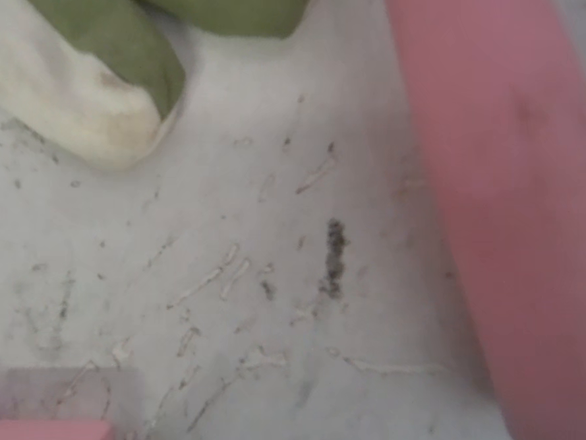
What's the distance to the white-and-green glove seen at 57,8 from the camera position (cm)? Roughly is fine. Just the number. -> 9
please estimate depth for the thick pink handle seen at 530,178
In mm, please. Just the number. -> 76
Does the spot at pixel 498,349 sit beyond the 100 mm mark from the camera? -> no
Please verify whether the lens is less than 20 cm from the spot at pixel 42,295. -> yes
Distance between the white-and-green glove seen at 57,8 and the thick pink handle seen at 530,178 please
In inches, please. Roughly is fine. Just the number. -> 4
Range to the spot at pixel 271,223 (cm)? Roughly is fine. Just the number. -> 10
